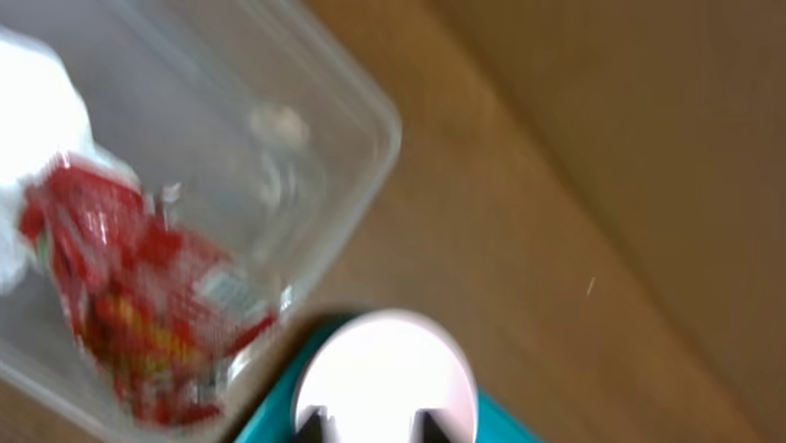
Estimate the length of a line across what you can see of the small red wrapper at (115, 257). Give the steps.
Physical span ≈ 10.8 cm
Edges: (47, 175), (216, 379)
Span in the image = √((216 − 47)² + (379 − 175)²) = 265 px
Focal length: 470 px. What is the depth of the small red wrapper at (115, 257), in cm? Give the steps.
Distance from the camera = focal length × physical span / span in the image = 470 × 10.8 / 265 = 19.2 cm
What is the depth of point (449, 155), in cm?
39.2
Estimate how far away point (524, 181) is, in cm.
43.0
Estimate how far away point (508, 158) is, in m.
0.425
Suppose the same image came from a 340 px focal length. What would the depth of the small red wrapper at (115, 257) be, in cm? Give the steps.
Distance from the camera = focal length × physical span / span in the image = 340 × 10.8 / 265 = 13.9 cm
